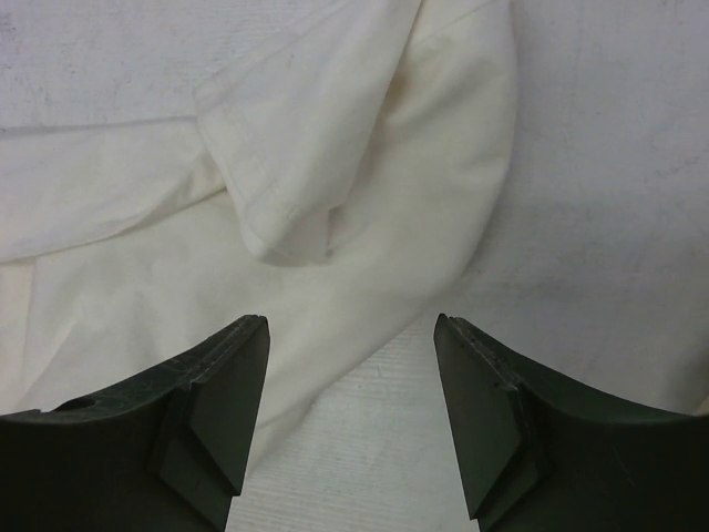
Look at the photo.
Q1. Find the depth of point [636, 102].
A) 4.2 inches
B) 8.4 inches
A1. B) 8.4 inches

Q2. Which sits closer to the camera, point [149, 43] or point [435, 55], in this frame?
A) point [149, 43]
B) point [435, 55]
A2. B) point [435, 55]

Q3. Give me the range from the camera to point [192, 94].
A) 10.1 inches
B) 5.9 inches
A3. A) 10.1 inches

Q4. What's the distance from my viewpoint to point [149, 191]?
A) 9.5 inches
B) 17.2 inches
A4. A) 9.5 inches

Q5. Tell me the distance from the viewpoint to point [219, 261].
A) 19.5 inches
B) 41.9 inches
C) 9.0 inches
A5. C) 9.0 inches

